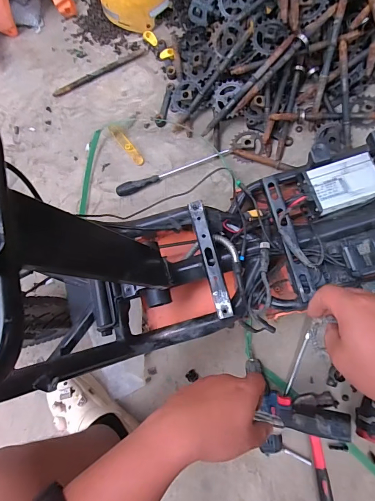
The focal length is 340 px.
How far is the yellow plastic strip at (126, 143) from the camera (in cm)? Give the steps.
Opposite edges: (111, 125), (141, 165)
True span parallel to the image plane ~ 13.5 cm
Apparent span = sqrt((141 - 111)**2 + (165 - 125)**2) = 50 px
Depth = focal length * true span / apparent span = 340 * 13.5 / 50 = 91.8 cm
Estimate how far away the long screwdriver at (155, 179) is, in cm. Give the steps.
Opposite edges: (116, 192), (230, 153)
True span parallel to the image plane ~ 31.3 cm
Apparent span = sqrt((230 - 116)**2 + (192 - 153)**2) = 120 px
Depth = focal length * true span / apparent span = 340 * 31.3 / 120 = 88.7 cm
